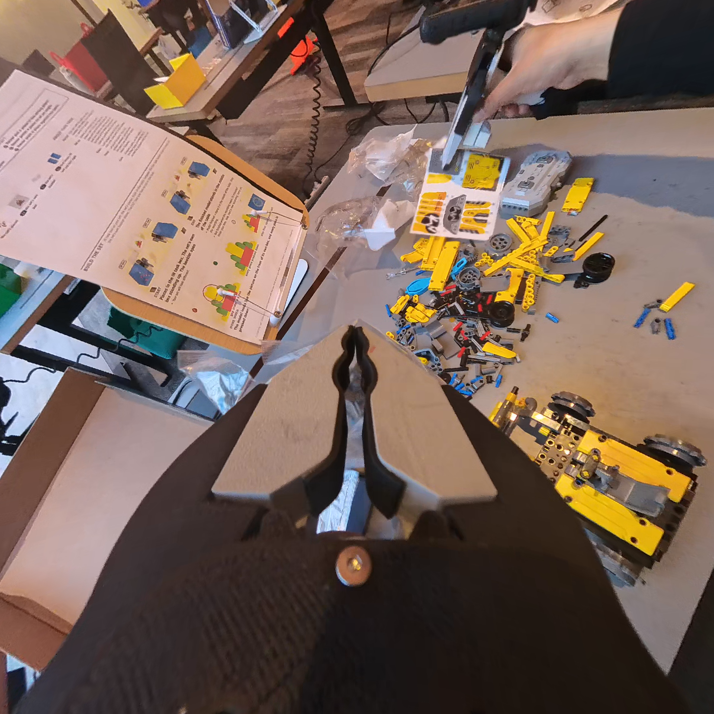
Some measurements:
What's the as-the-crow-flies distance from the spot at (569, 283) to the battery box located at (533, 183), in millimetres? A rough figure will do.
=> 158
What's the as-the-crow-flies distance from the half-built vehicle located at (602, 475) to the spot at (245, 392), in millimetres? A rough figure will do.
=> 407
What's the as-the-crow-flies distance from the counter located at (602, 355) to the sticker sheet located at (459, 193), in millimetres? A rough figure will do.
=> 329
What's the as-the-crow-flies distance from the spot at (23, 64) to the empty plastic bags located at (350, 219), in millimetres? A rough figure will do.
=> 5504
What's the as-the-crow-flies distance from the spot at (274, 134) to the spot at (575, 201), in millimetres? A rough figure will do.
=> 2928
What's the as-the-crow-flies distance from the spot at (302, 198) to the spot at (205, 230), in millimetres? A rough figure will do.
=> 1747
